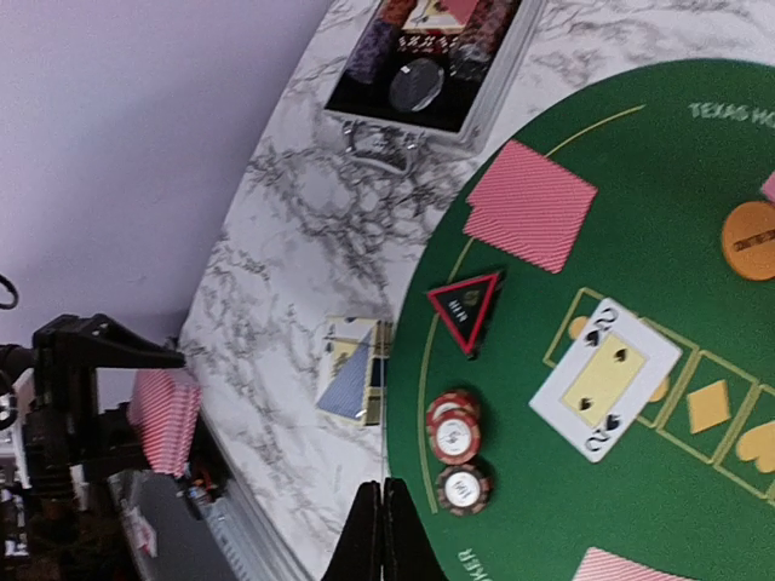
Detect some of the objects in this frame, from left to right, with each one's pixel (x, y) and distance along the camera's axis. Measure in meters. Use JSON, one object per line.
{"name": "red poker chip", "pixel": [455, 438], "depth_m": 0.277}
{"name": "red poker chip", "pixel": [460, 398], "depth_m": 0.286}
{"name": "black poker chip", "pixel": [463, 490], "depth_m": 0.270}
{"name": "black triangular poker button", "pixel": [465, 306], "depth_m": 0.301}
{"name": "green poker mat", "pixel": [669, 151], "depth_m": 0.224}

